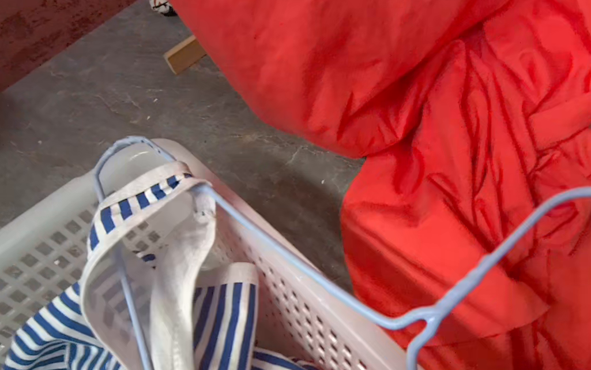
The surface at (76, 334) and the surface at (78, 118): which of them is farther from the lens?
the surface at (78, 118)
the depth at the surface at (294, 65)?
0.231 metres
the surface at (140, 163) further than 0.6 metres from cam
no
